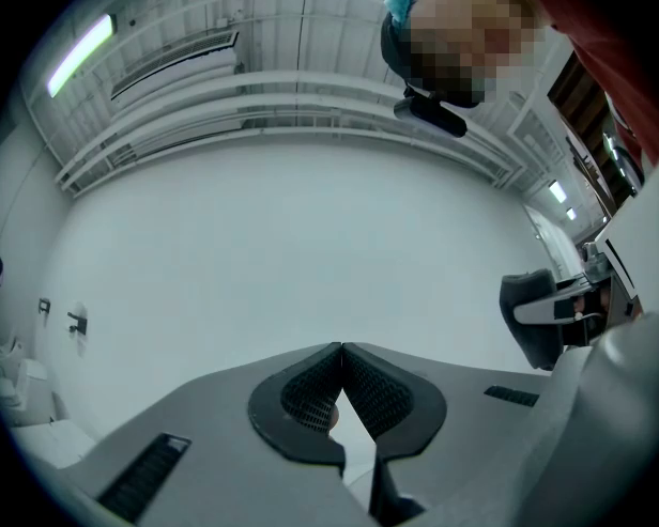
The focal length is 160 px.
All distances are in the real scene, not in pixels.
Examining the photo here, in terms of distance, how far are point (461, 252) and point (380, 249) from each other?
0.568 m

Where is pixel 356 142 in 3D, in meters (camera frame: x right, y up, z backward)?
(0.232, 1.077, -1.225)

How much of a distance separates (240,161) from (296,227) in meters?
0.763

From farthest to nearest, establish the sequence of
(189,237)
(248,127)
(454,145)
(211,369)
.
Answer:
1. (454,145)
2. (248,127)
3. (189,237)
4. (211,369)

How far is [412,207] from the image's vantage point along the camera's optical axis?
0.922 m

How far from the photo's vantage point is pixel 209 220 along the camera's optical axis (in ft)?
2.383

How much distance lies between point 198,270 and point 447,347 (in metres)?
1.147

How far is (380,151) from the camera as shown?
3.963ft

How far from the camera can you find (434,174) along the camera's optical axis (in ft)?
3.865

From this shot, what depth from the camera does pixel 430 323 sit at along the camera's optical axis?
23.91 inches

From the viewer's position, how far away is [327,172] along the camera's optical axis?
0.977 meters

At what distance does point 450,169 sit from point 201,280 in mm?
2229

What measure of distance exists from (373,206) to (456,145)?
63.65 inches

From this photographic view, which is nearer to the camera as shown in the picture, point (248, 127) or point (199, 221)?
point (199, 221)

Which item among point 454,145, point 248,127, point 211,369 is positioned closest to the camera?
point 211,369

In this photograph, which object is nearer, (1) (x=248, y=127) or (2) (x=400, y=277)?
(2) (x=400, y=277)

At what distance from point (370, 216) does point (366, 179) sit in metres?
0.349

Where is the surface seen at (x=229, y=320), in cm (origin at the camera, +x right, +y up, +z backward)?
(-37.6, -21.2, -53.7)

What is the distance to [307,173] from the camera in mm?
951

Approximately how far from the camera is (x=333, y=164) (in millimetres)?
1030

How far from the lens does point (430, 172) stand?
118.1 cm

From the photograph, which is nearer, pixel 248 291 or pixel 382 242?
pixel 248 291

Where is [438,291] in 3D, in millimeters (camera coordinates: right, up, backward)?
(523, -135, -680)
